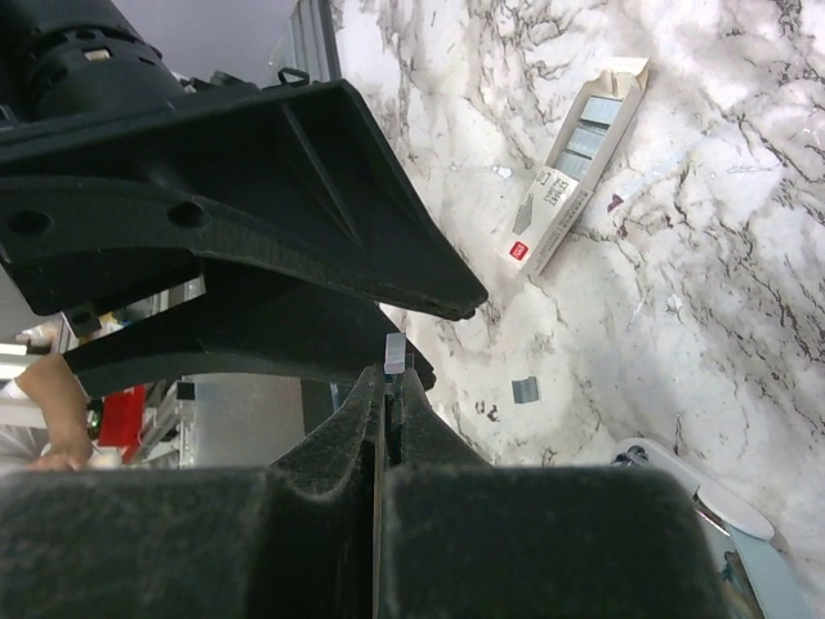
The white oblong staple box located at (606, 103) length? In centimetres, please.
11.9 cm
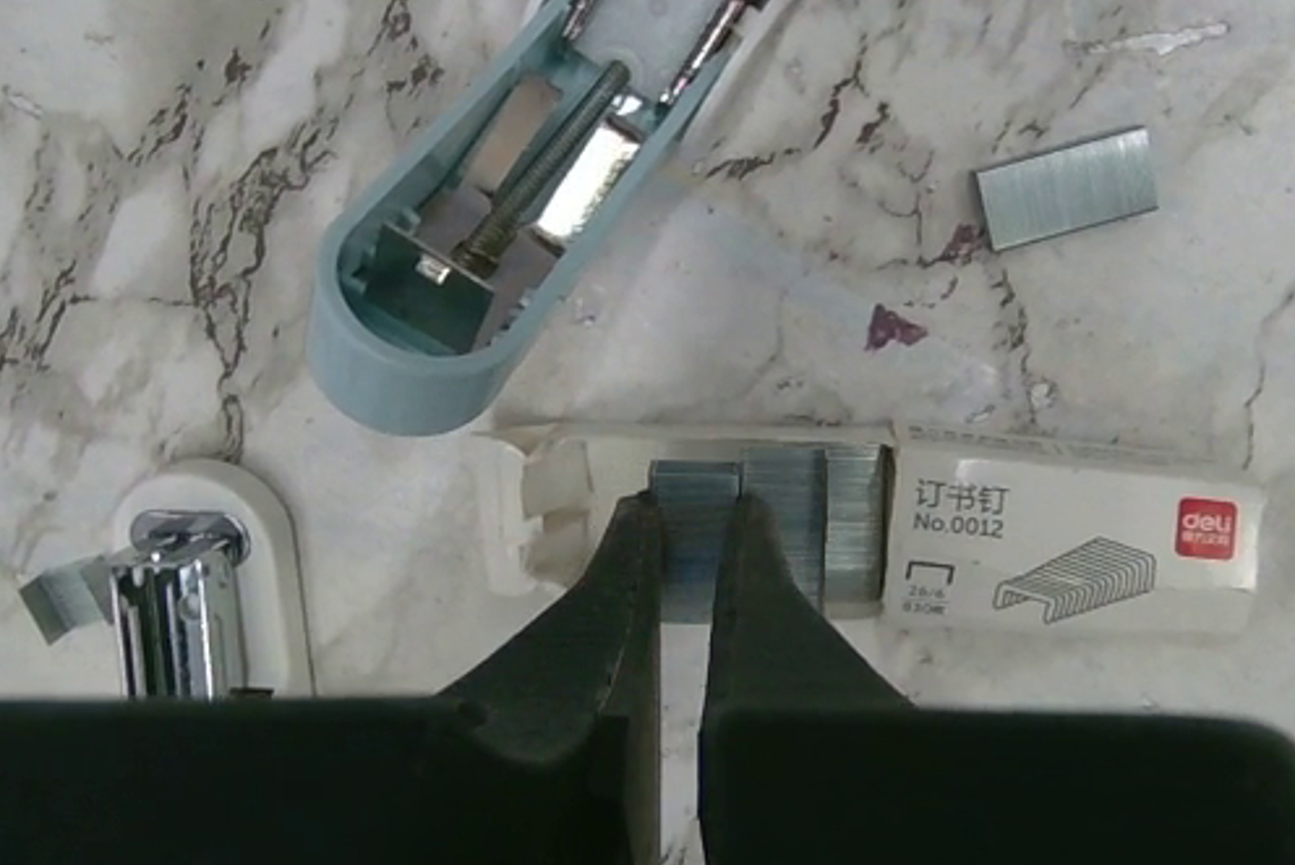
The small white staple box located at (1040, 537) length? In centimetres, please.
5.2 cm
